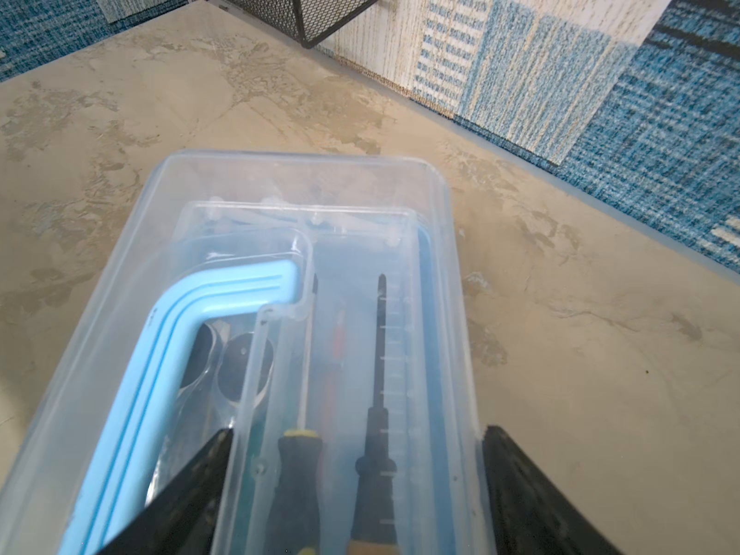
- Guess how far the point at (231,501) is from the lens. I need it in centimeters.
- 9 cm
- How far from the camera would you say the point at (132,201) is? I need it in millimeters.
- 290 mm
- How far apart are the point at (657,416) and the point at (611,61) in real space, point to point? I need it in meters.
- 0.27 m
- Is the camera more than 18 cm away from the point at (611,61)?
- yes
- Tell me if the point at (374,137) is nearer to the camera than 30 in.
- yes
